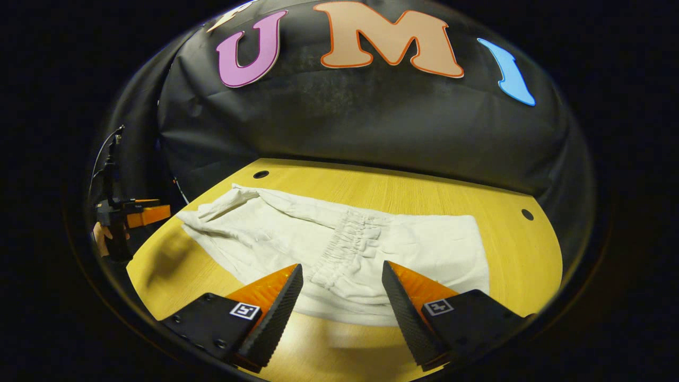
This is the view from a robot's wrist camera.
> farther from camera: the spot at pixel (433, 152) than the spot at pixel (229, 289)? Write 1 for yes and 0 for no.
1
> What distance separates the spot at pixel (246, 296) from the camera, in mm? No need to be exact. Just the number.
83
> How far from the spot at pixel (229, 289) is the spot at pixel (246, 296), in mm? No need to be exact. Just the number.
196
